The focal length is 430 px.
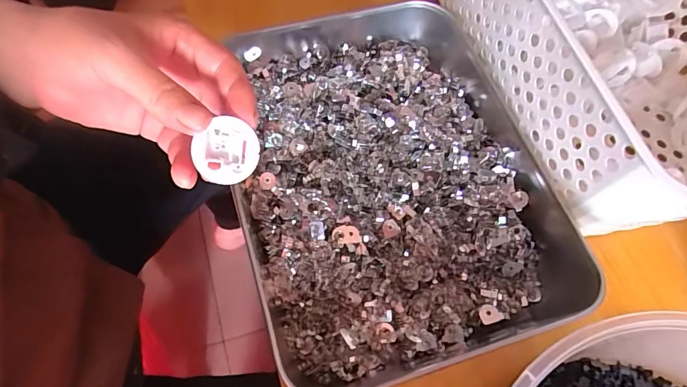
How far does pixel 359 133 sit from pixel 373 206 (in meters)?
0.06

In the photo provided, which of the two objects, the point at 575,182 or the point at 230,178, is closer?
the point at 230,178

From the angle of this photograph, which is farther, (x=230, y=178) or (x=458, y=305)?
(x=458, y=305)

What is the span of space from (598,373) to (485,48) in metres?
0.23

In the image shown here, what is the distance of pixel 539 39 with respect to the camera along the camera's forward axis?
0.28m

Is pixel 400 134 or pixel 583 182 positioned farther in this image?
pixel 400 134

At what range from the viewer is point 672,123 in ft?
1.21

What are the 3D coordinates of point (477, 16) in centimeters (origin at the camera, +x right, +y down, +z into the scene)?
(10.1, -13.6, 33.5)

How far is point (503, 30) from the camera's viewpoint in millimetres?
304

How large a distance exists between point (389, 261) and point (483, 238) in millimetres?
66

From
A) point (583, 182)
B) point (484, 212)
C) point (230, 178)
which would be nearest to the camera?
point (230, 178)

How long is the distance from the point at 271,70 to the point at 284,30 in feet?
0.11

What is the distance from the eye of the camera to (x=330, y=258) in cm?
28.3

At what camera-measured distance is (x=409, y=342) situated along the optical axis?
268mm

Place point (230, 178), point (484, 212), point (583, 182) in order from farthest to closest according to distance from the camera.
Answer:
point (484, 212) → point (583, 182) → point (230, 178)

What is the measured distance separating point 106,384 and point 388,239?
20.4 cm

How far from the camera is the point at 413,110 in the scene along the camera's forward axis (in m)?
0.32

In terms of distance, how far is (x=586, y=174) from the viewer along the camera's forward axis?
27.3cm

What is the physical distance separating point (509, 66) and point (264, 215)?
20.1 centimetres

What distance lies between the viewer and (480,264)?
297 millimetres

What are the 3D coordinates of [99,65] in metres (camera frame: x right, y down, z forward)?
(-0.116, -0.061, 0.192)

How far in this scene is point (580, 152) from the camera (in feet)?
0.89

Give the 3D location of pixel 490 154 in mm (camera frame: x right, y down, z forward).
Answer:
(102, -28, 312)
